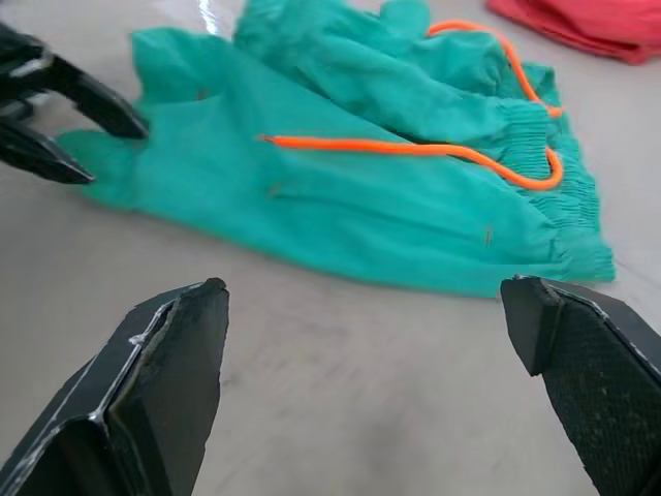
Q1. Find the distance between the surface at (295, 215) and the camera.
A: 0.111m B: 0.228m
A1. B

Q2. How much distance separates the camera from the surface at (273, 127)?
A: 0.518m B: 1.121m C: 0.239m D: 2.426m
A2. C

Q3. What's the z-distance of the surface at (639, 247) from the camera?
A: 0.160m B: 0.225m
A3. B

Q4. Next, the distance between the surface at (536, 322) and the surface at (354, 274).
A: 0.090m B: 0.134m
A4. B

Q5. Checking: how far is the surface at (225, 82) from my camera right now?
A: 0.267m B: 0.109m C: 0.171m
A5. A

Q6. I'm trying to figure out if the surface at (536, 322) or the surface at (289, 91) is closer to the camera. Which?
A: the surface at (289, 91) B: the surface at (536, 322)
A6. B

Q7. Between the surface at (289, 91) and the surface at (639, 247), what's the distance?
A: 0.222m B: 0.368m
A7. A

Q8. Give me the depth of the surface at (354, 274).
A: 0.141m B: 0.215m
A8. B

